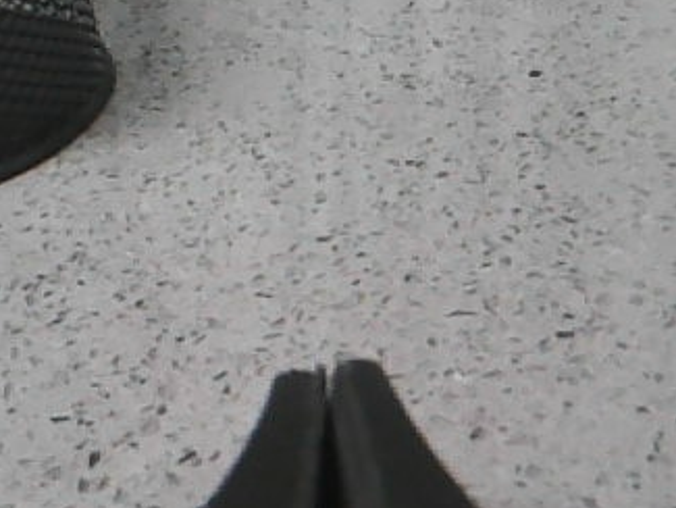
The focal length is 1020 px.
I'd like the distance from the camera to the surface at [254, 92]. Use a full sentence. The distance from the camera to the surface at [254, 92] is 23.9 cm.
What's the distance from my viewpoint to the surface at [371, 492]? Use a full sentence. The surface at [371, 492] has a depth from the camera of 8.7 cm.
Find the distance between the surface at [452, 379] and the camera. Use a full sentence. Looking through the camera, the surface at [452, 379] is about 17.1 cm away.
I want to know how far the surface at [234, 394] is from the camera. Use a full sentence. The camera sees the surface at [234, 394] at a depth of 17.2 cm.
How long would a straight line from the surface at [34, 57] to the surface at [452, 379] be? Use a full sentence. The direct distance between the surface at [34, 57] and the surface at [452, 379] works out to 11.4 cm.
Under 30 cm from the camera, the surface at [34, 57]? Yes.
